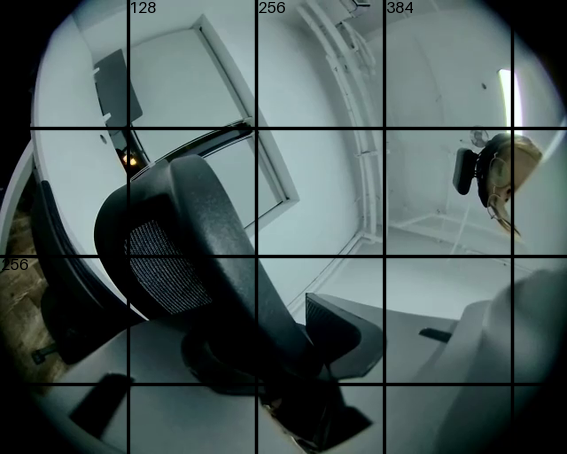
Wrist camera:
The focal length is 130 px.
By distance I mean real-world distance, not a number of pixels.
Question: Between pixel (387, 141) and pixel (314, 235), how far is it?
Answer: 5.8 ft

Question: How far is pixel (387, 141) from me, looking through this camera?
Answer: 4.7 ft

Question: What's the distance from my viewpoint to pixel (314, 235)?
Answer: 4.8 ft

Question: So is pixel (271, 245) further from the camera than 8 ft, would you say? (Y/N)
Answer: N

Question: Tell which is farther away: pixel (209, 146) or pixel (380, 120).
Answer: Pixel (380, 120)

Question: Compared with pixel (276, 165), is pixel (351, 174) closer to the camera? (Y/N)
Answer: N

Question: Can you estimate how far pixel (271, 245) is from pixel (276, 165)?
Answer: 2.3 ft

